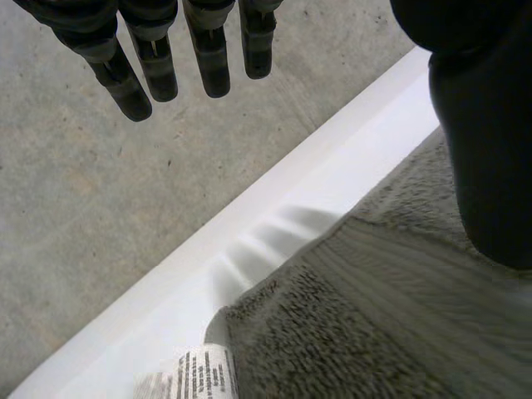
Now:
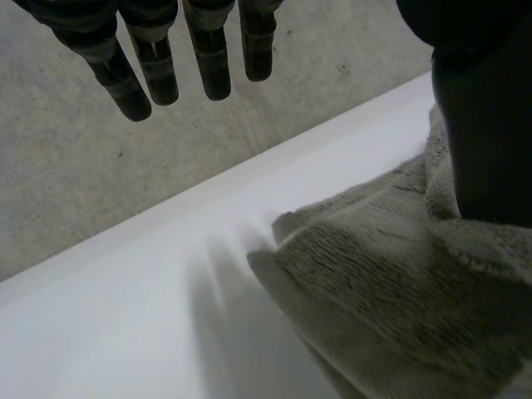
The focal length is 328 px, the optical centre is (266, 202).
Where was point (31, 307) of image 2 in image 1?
out of view
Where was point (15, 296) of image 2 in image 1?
out of view
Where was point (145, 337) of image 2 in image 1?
out of view
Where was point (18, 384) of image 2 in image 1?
out of view
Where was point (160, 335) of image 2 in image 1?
out of view
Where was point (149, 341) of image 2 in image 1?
out of view
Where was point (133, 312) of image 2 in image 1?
out of view
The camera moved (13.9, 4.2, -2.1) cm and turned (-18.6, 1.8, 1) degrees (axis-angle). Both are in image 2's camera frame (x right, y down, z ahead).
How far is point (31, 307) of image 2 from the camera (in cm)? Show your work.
In image 1: out of view, so can't triangulate
Depth by eye ≈ 35.0 cm
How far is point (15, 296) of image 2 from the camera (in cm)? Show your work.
In image 1: out of view, so can't triangulate
Depth by eye ≈ 40.5 cm
